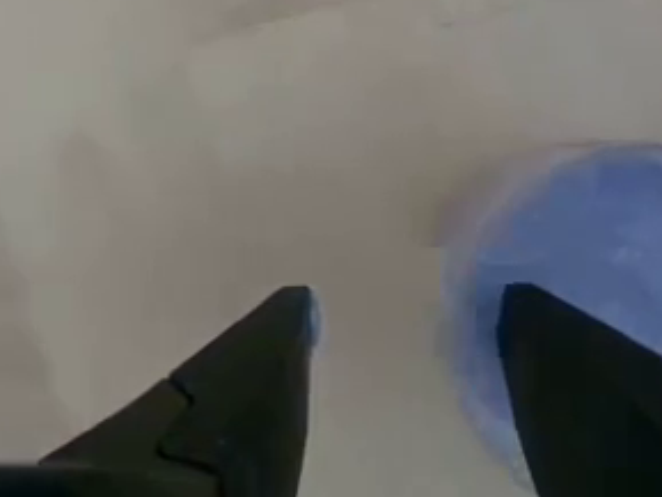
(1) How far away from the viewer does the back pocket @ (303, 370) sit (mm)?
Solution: Not in this picture
